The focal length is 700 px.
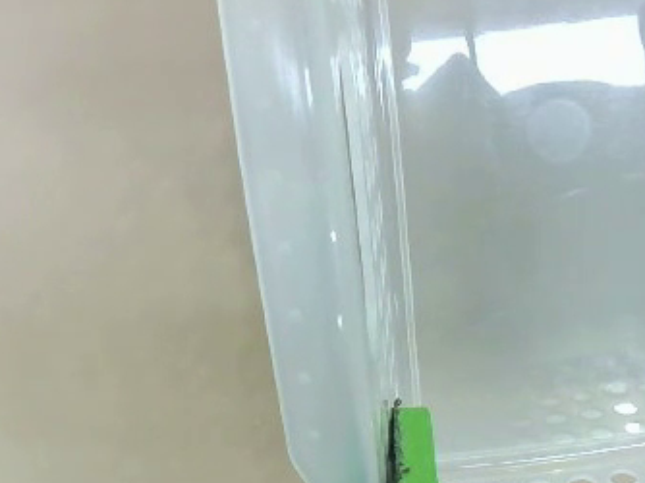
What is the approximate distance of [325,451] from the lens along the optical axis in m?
0.097

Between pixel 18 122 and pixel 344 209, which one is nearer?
pixel 344 209

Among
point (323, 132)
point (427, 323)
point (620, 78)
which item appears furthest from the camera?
point (427, 323)

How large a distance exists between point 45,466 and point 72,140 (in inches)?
4.89

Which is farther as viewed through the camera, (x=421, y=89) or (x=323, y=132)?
(x=421, y=89)

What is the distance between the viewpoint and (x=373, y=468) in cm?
10.5

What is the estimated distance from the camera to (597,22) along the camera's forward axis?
0.175 meters

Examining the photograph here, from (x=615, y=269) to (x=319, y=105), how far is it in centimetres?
14.4

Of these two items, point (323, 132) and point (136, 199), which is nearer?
point (323, 132)

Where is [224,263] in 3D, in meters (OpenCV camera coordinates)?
(-0.028, 0.006, 0.199)

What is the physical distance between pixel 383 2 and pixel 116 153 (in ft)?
0.280

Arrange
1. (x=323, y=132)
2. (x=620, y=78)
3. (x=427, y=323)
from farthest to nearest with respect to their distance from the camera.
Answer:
1. (x=427, y=323)
2. (x=620, y=78)
3. (x=323, y=132)

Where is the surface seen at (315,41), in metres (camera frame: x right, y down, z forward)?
(-0.001, -0.025, 0.084)

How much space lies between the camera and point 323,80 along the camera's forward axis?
3.41 inches

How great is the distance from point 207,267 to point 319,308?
0.115 metres

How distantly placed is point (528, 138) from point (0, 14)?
6.18 inches

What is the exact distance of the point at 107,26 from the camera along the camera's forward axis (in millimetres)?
182

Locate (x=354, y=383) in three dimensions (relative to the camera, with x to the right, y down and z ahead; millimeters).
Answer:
(4, 20, 97)

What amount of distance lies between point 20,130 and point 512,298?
0.512 feet

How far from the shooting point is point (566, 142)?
0.611 feet

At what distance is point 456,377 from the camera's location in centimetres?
21.3

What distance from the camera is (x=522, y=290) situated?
20.2cm

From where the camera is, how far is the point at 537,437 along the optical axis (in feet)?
0.711
